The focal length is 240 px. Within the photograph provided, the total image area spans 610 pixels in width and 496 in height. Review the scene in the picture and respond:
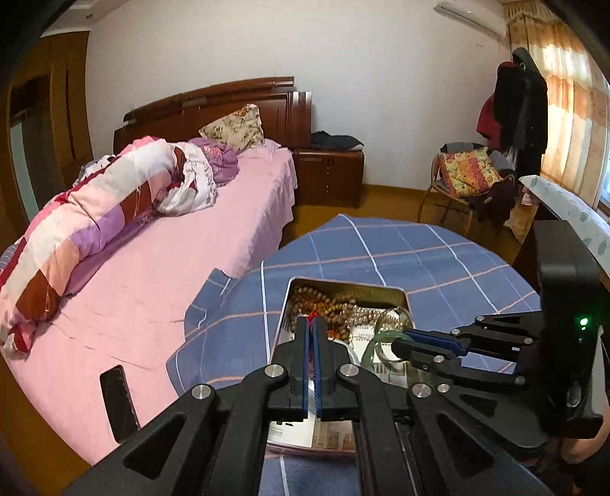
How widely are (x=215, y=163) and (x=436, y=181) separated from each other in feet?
4.432

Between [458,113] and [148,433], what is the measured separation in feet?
8.471

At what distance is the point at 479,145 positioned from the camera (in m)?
1.216

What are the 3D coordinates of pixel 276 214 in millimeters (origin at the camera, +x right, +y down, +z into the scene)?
(-144, -229, 1080)

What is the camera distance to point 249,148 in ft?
4.826

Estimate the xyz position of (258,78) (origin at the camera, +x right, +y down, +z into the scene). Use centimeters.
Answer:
(-40.4, -152.7, 146.4)

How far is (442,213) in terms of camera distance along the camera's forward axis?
1833mm

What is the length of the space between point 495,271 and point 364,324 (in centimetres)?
32.0

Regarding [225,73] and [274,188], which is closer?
[274,188]

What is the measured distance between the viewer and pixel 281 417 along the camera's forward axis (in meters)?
0.065

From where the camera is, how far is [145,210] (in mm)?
755

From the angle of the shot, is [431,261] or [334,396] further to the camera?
[431,261]

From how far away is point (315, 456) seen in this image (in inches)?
6.26

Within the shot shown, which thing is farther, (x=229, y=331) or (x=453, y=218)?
(x=453, y=218)

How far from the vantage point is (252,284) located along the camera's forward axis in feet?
1.105

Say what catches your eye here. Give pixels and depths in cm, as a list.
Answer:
- pink bed (153, 267): 58.5 cm
- open metal tin (345, 284): 28.6 cm

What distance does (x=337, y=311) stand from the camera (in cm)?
27.7

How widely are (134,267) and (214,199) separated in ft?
1.581
